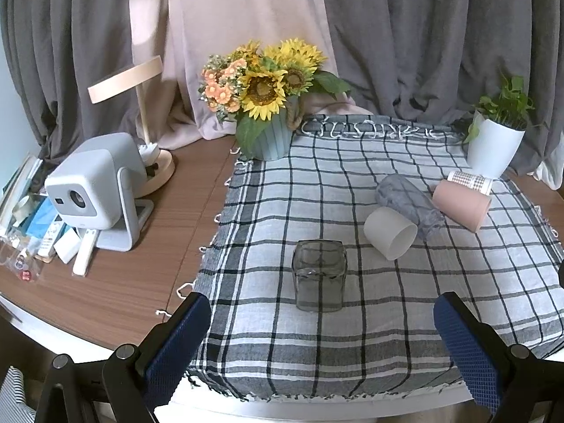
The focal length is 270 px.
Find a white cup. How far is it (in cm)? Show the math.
Position in the image: (390, 233)
Edges: (374, 246), (404, 217)
Span in the image = √((404 − 374)² + (246 − 217)²) = 42 px
True span ≈ 6.4 cm
Depth = focal length × true span ÷ span in the image = 270 × 6.4 ÷ 42 = 41.1 cm
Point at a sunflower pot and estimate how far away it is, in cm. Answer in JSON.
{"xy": [272, 145], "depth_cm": 59.1}
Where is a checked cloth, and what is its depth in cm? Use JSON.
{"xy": [262, 347], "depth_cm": 31.4}
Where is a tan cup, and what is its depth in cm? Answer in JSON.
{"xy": [464, 205], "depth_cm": 44.7}
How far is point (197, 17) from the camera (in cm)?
44.7
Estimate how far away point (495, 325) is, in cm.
32.3
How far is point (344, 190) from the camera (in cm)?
54.3
